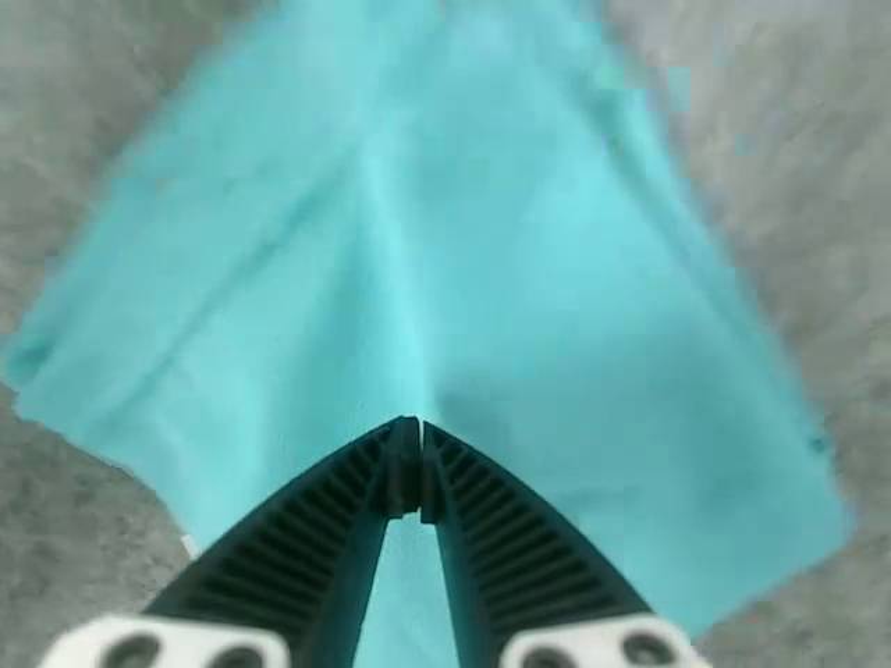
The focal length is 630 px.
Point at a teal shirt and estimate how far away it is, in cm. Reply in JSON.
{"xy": [461, 265], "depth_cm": 15.5}
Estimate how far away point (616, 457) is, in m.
0.169
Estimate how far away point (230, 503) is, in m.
0.167
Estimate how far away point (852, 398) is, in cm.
16.8
